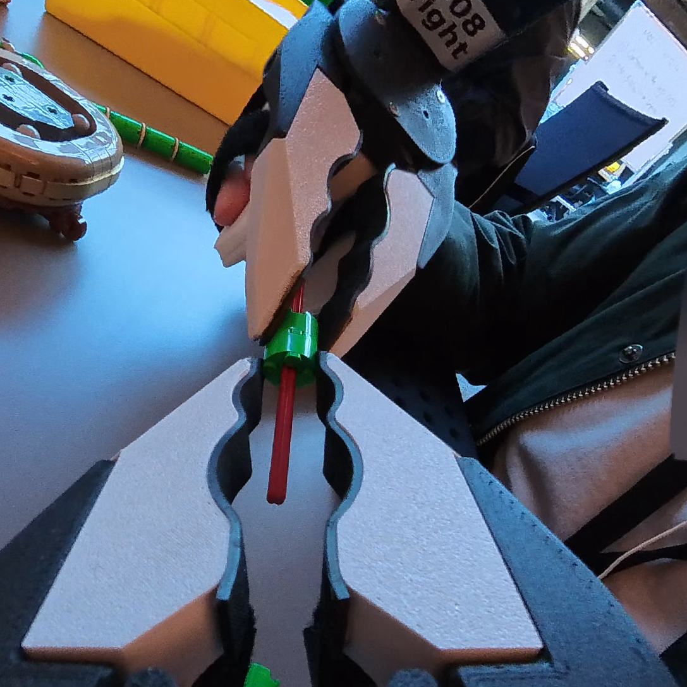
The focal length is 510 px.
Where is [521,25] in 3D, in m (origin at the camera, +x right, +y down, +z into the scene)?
(0.063, -0.116, 0.216)

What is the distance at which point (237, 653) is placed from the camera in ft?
0.558

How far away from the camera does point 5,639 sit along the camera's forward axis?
0.056m

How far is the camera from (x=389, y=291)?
0.184 meters

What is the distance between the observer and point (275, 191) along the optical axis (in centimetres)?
16.2

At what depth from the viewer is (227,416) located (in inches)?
4.08

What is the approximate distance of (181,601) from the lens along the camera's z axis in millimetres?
63

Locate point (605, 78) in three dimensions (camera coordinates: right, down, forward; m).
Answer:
(1.613, -1.631, 3.694)

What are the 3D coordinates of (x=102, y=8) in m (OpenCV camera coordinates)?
(-0.219, -0.291, 0.471)

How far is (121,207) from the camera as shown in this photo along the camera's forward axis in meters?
0.330

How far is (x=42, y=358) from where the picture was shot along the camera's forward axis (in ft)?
0.701

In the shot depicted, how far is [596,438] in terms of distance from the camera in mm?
292
